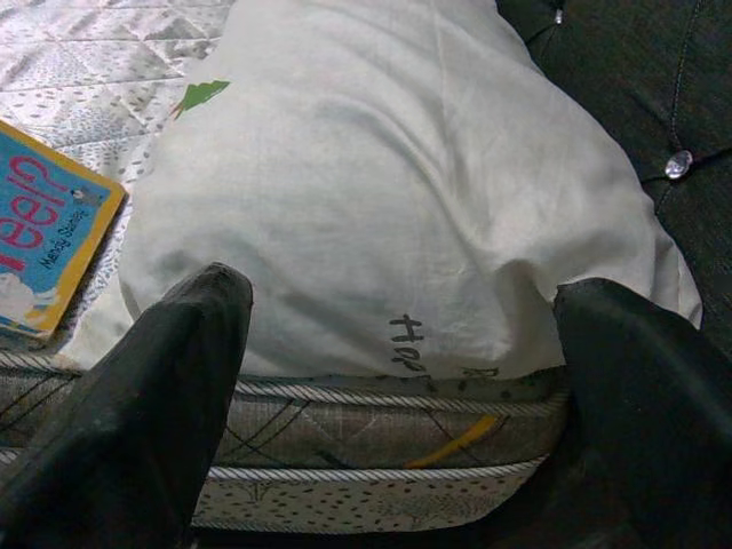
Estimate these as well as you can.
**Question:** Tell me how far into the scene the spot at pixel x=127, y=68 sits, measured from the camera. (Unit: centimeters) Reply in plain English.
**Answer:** The spot at pixel x=127, y=68 lies at roughly 55.1 cm from the camera.

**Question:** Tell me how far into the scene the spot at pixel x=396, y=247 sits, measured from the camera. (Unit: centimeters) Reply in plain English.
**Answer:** The spot at pixel x=396, y=247 lies at roughly 24.6 cm from the camera.

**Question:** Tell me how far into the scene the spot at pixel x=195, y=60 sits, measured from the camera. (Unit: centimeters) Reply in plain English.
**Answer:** The spot at pixel x=195, y=60 lies at roughly 61.0 cm from the camera.

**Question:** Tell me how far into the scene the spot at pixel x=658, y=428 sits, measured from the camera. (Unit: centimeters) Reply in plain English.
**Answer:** The spot at pixel x=658, y=428 lies at roughly 6.8 cm from the camera.

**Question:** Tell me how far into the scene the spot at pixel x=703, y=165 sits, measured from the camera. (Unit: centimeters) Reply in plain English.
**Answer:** The spot at pixel x=703, y=165 lies at roughly 28.7 cm from the camera.

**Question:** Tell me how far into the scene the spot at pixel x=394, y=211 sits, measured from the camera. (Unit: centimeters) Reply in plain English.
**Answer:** The spot at pixel x=394, y=211 lies at roughly 24.6 cm from the camera.

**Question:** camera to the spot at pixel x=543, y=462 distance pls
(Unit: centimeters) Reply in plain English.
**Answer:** The spot at pixel x=543, y=462 sits 37.8 cm from the camera.

